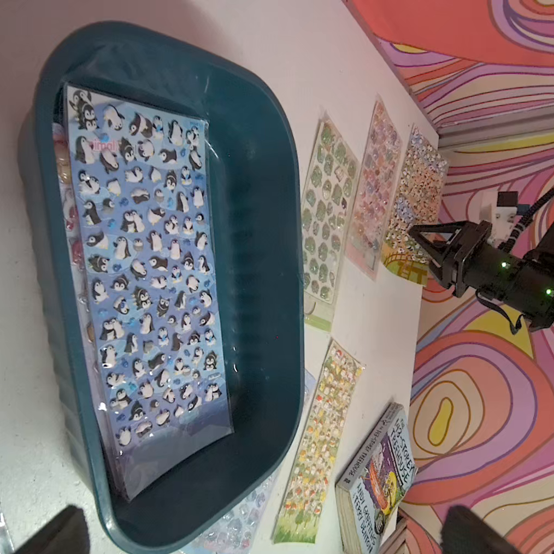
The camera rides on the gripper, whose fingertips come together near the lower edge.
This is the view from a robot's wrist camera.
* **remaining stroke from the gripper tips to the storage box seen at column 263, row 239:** 21 centimeters
